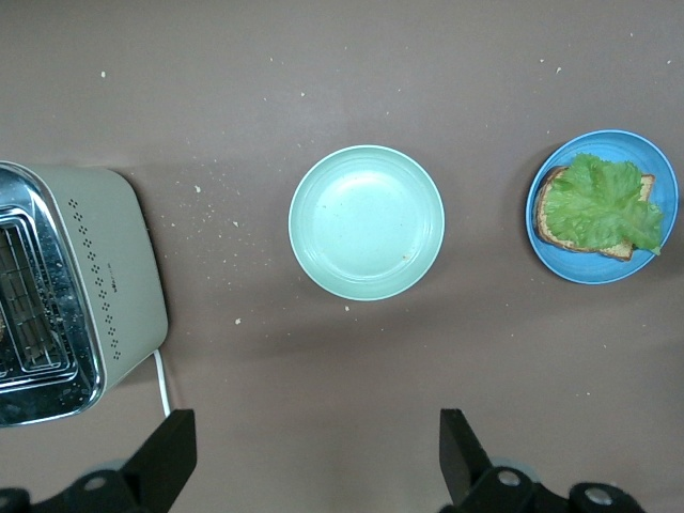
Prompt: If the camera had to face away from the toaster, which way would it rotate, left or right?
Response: right

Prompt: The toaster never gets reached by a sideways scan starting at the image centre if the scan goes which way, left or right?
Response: right

